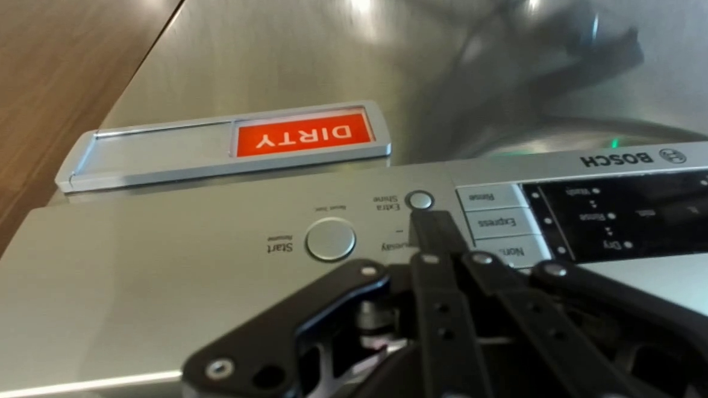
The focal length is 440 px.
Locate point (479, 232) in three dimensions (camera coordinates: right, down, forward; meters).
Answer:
(0.053, 0.014, 0.188)

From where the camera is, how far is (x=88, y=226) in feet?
0.671

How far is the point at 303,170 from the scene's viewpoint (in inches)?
9.33

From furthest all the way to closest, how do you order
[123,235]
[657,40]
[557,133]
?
[657,40] → [557,133] → [123,235]

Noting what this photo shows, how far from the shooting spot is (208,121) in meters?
0.267

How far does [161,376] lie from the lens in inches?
6.08

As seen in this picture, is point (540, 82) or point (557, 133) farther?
point (540, 82)

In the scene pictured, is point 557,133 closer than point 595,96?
Yes

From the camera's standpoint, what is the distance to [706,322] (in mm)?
100

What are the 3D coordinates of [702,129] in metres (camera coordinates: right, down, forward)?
(0.219, -0.044, 0.282)

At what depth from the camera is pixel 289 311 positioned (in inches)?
4.04

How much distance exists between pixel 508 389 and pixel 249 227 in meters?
0.138

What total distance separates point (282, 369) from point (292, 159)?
6.24 inches

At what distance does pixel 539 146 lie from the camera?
26.7 centimetres

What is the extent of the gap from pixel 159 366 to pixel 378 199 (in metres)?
0.110

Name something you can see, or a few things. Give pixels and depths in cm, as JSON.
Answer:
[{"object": "labelled strip", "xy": [499, 224], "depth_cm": 19.1}, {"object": "display", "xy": [652, 214], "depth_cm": 19.6}]

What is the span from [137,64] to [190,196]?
23.9 cm

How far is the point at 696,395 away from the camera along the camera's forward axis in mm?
91
